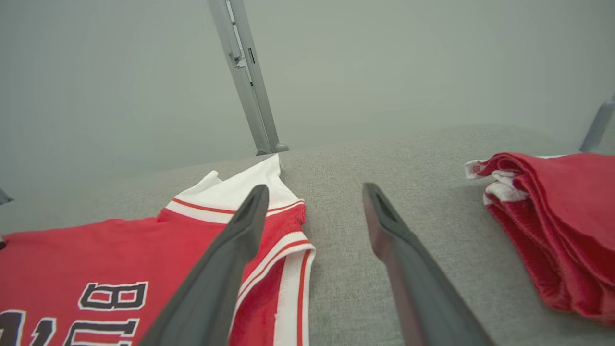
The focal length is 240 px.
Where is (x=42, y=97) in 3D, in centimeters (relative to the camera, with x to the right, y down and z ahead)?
(-73.6, -20.9, 62.8)

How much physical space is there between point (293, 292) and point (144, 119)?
2.299 ft

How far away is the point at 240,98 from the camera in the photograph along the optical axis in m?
0.629

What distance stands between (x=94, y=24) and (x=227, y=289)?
77.0cm

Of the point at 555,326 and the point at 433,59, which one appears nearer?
the point at 555,326

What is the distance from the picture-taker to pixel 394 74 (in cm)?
59.5

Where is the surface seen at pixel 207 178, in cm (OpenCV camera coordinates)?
(-12.0, 0.7, 29.3)

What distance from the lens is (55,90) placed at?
61.9cm

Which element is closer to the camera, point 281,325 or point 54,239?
point 281,325

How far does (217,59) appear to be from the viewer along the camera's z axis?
1.896 ft

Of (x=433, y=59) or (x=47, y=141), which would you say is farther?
(x=47, y=141)

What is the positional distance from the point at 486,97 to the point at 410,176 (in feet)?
1.767

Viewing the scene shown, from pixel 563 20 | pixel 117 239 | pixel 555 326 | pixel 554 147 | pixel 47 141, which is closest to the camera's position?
pixel 555 326

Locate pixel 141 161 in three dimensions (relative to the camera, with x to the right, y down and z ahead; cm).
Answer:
(-50.9, -3.2, 73.3)

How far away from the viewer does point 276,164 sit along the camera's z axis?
296mm

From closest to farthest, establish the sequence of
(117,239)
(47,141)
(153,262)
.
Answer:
(153,262)
(117,239)
(47,141)

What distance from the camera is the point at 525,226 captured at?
155 mm

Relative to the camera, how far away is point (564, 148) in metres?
0.282

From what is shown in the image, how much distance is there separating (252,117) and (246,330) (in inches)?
22.67

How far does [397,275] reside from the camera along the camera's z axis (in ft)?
0.233

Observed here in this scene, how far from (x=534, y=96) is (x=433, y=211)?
67.0 cm

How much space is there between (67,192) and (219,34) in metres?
0.444

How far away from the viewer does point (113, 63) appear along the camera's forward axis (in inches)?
22.94
